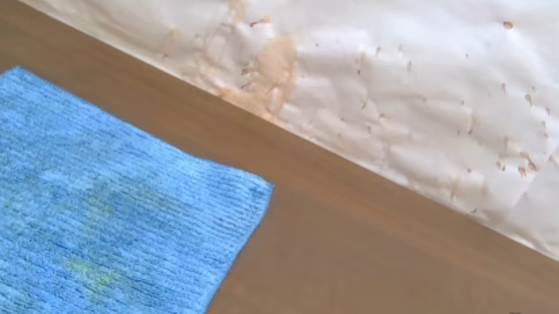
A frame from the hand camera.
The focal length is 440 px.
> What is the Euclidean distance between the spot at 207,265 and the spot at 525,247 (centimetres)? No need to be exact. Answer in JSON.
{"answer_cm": 50}
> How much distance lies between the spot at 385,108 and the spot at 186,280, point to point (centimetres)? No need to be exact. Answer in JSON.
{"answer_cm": 38}
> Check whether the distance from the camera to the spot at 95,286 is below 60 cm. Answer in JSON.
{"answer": true}
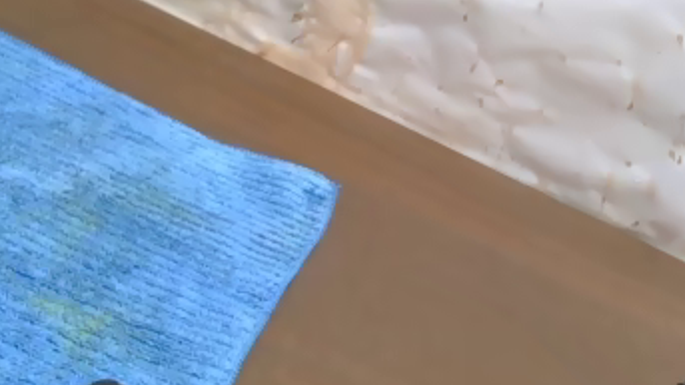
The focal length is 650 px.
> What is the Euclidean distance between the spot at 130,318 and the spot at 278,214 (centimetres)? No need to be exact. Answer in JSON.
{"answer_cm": 13}
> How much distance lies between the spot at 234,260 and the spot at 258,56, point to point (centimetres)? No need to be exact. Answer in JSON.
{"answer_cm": 30}
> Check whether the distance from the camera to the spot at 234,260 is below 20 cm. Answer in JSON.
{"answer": false}
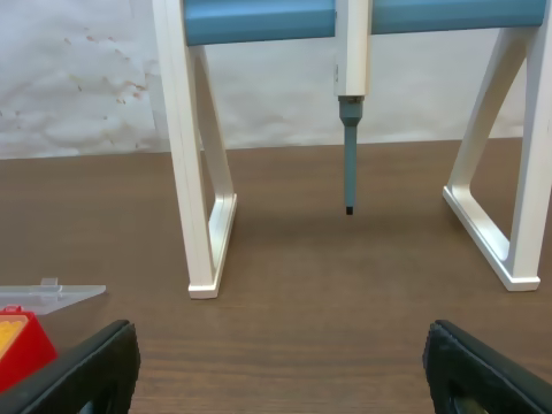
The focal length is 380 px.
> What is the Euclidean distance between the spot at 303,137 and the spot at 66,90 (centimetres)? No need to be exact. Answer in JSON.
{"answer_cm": 39}
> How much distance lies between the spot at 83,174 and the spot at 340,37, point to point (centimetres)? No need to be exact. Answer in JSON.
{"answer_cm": 48}
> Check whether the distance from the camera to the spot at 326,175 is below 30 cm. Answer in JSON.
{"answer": false}
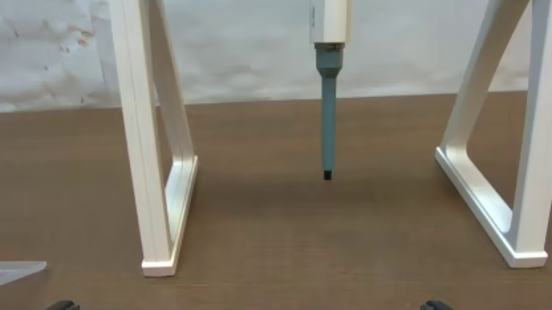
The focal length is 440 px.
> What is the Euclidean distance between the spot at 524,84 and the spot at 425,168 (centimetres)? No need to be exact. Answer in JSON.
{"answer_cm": 28}
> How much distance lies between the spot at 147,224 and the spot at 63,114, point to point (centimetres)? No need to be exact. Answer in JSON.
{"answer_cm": 38}
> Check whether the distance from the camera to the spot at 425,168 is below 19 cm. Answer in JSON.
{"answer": false}
